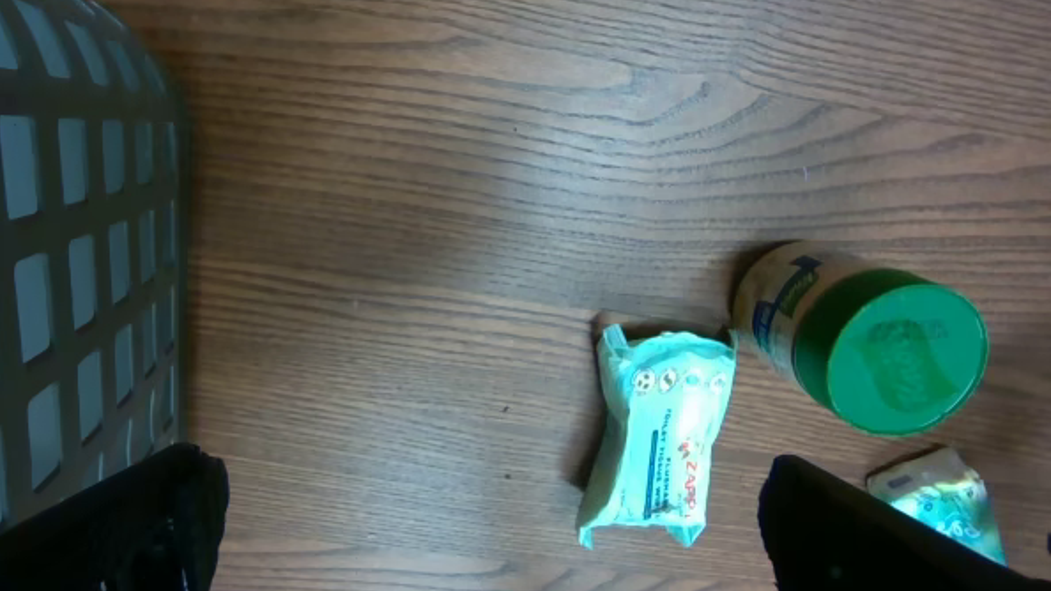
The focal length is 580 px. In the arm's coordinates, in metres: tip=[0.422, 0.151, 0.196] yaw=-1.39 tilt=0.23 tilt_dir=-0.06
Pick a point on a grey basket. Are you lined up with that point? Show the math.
Grey basket: at (53, 179)
Going straight down, the gripper lands at: (462, 249)
Offset right in the image ≈ -0.107 m
Offset up in the image ≈ 0.044 m
Image right, in the arm's axes = (cos(yaw), sin(yaw)) = (cos(-1.39), sin(-1.39)) = (0.180, -0.984)
Image up, in the arm's axes = (-sin(yaw), cos(yaw)) = (0.984, 0.180)
Move = offset right * image right + offset up * image up = -0.107 * (0.180, -0.984) + 0.044 * (0.984, 0.180) = (0.024, 0.113) m
Target = tip + move = (0.422, 0.151) + (0.024, 0.113) = (0.446, 0.264) m
Length of the move = sqrt(0.024^2 + 0.113^2) = 0.116 m
Lined up (within 0.02 m)? 0.116 >= 0.02, so no
